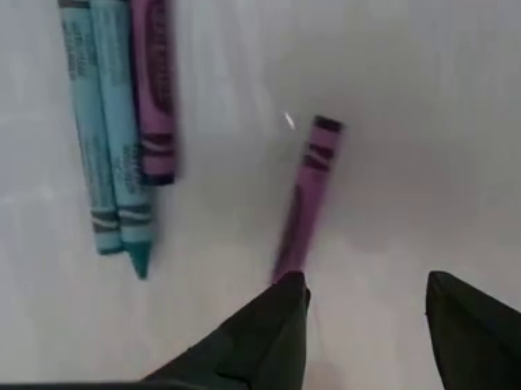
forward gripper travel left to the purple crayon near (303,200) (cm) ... 2.8
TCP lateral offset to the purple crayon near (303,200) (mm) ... left 16
